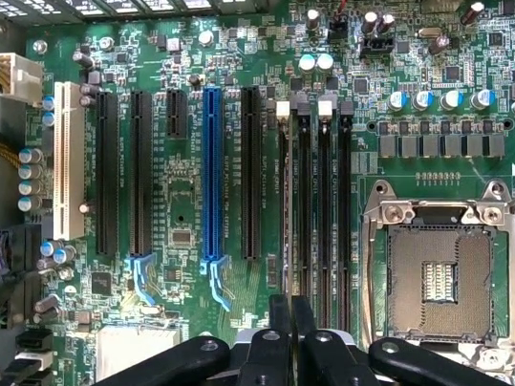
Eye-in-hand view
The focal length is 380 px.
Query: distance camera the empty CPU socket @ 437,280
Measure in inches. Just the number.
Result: 7.5
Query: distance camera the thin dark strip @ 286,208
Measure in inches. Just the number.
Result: 7.8
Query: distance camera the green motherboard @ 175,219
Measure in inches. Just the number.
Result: 8.3
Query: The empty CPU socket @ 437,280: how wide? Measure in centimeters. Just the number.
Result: 4.8
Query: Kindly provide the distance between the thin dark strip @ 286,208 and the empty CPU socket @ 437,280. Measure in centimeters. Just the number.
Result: 8.5
